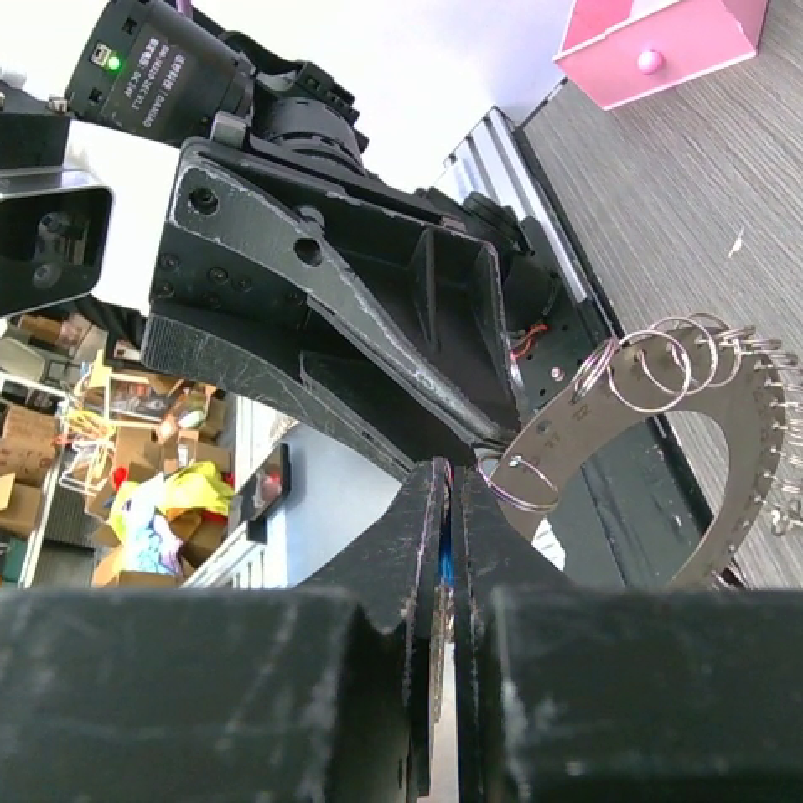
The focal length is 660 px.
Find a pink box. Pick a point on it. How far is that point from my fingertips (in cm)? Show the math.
Where the fingertips would meet: pixel (447, 479), depth ~ 14.9 cm
Pink box: pixel (631, 49), depth ~ 52.8 cm
Ahead = object depth - fingertip depth = 52.8 - 14.9 = 37.9 cm
Right of the fingertips ~ 14.1 cm
Down from the fingertips ~ -30.2 cm
Total distance = sqrt(ahead**2 + right**2 + down**2) = sqrt(37.9**2 + 14.1**2 + (-30.2)**2) = 50.5 cm
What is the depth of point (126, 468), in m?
3.141
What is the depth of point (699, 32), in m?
0.493
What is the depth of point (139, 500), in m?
2.782
